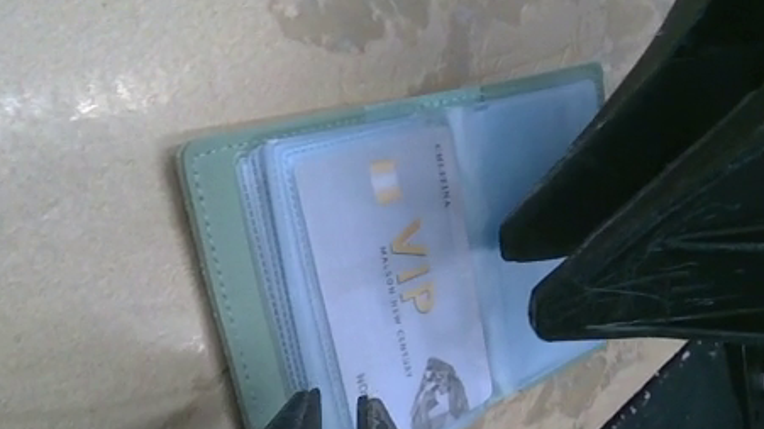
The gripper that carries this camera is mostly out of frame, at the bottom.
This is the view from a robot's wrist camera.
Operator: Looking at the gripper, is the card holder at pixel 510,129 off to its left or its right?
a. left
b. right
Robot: b
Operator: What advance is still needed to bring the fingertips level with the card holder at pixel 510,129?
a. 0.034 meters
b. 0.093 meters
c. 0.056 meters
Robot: b
